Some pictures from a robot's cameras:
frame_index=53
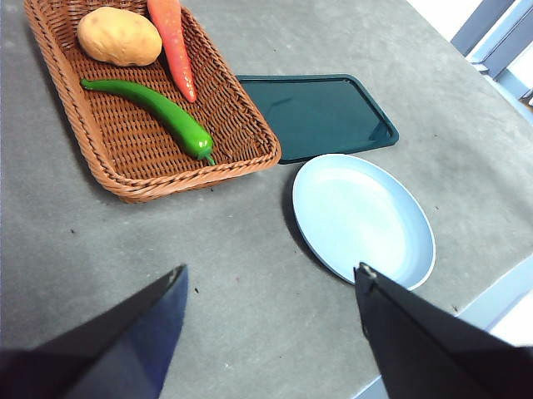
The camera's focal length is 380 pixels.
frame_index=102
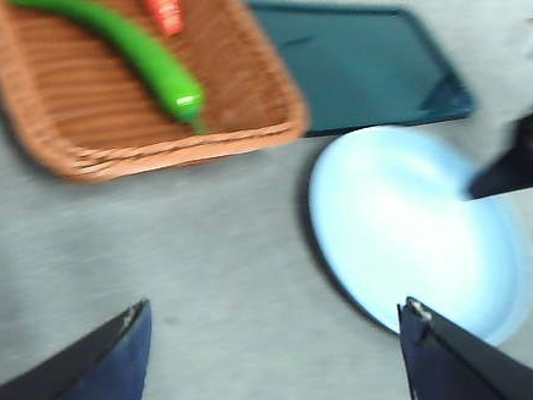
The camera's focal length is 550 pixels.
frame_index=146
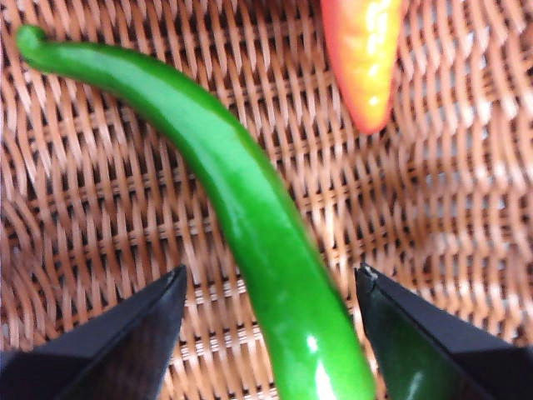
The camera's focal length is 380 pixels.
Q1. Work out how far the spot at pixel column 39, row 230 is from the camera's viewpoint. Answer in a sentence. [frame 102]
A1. The photo places the spot at pixel column 39, row 230 at a depth of 343mm.

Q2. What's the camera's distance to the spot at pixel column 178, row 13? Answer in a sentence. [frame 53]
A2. From where the picture was taken, the spot at pixel column 178, row 13 is about 475mm away.

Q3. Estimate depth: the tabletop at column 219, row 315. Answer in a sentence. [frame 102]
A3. The tabletop at column 219, row 315 sits 361mm from the camera.

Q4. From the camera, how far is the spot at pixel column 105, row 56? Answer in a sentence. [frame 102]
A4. The distance between the lens and the spot at pixel column 105, row 56 is 422mm.

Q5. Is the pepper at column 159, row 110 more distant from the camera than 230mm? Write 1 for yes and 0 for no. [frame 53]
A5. 1

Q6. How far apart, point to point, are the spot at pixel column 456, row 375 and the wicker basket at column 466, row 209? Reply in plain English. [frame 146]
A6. Straight-line distance, the spot at pixel column 456, row 375 to the wicker basket at column 466, row 209: 80mm.

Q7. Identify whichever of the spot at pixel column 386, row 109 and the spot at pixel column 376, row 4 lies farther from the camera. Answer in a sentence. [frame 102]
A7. Between the spot at pixel column 386, row 109 and the spot at pixel column 376, row 4, the more distant from the lens is the spot at pixel column 376, row 4.

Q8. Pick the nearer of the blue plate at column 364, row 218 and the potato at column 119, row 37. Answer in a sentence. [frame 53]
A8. Of the blue plate at column 364, row 218 and the potato at column 119, row 37, nearest the camera position is the potato.

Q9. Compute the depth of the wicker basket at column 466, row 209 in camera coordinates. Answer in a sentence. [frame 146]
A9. Judging by eye, the wicker basket at column 466, row 209 is 130mm from the camera.

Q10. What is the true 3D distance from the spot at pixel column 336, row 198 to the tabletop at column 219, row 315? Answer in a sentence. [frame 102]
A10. Measured point to point, the spot at pixel column 336, row 198 and the tabletop at column 219, row 315 are 150mm apart.

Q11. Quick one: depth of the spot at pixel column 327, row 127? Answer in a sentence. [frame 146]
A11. The photo places the spot at pixel column 327, row 127 at a depth of 150mm.

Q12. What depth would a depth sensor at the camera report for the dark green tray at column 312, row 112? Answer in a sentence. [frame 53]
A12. The dark green tray at column 312, row 112 lies at roughly 586mm from the camera.

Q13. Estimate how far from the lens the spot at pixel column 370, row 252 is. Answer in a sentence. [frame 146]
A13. Seen from the camera, the spot at pixel column 370, row 252 lies at a depth of 154mm.

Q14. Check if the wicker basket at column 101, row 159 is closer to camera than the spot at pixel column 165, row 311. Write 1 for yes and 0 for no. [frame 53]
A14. 0

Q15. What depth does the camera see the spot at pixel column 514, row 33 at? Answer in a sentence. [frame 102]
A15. Relative to the camera, the spot at pixel column 514, row 33 sits at a depth of 768mm.

